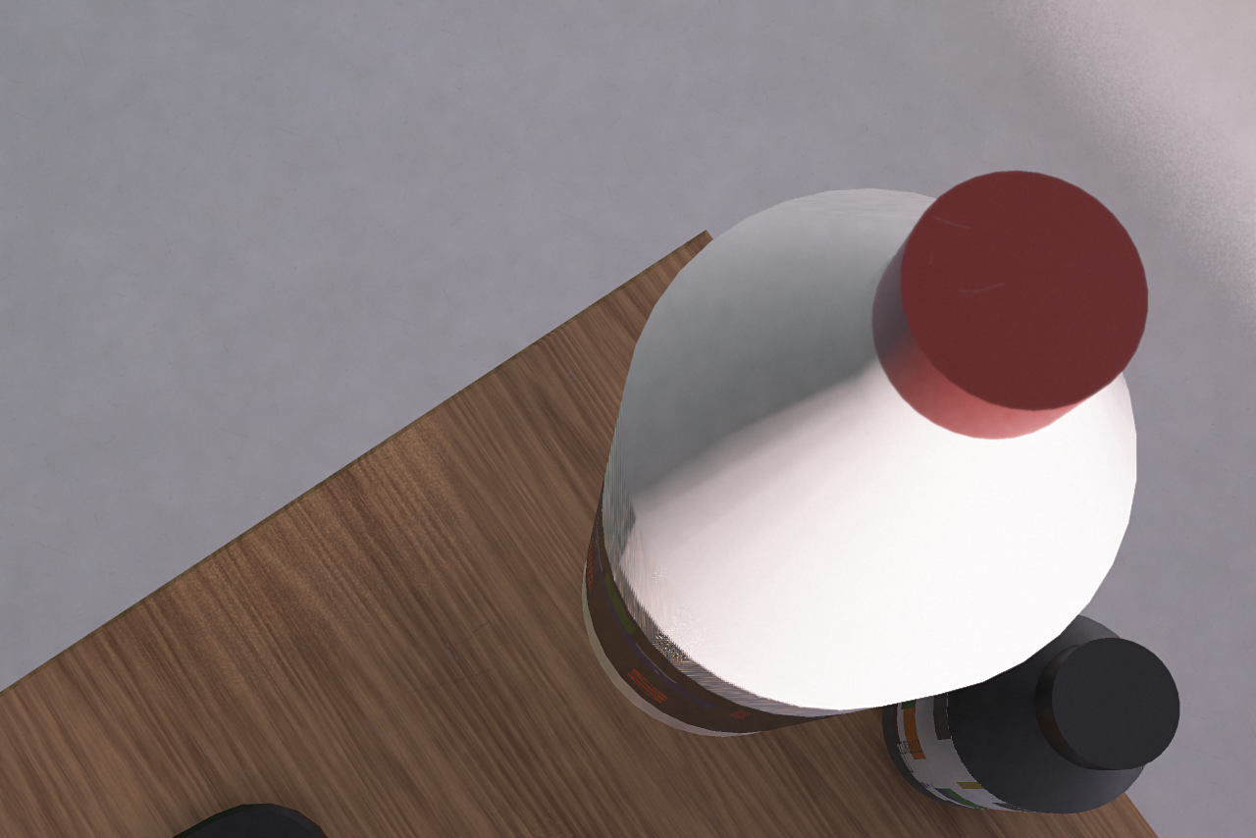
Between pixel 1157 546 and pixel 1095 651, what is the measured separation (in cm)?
104.9

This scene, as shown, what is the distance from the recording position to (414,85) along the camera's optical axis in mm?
1400

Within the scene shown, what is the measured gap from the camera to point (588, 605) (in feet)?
1.442

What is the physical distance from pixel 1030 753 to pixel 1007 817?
112 mm

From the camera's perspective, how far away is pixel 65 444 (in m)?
1.307

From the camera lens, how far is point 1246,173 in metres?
1.428

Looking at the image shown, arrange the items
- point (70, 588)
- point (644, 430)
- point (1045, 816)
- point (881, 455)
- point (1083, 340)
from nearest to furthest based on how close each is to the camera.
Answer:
point (1083, 340) < point (881, 455) < point (644, 430) < point (1045, 816) < point (70, 588)

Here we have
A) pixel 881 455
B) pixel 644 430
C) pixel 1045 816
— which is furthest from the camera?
pixel 1045 816

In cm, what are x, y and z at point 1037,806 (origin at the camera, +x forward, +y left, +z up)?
(38.4, -10.3, -9.7)

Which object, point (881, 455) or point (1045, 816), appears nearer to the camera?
point (881, 455)

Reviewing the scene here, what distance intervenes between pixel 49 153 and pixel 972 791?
1.179 metres

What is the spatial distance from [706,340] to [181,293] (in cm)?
117.9

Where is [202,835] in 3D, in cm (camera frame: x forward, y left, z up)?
(45.0, 12.5, -12.2)

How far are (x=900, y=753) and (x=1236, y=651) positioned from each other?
0.975m

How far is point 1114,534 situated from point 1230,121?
1.318 metres

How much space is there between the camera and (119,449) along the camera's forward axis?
1308 mm

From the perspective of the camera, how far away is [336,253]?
4.460ft

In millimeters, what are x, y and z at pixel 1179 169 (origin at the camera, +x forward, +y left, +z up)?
(1425, -513, 232)

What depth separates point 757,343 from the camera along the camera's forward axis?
22.6 cm

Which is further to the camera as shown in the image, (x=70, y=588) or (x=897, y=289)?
(x=70, y=588)

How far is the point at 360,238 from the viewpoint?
4.474 ft

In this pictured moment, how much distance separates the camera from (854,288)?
0.211 meters

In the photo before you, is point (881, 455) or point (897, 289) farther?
point (881, 455)
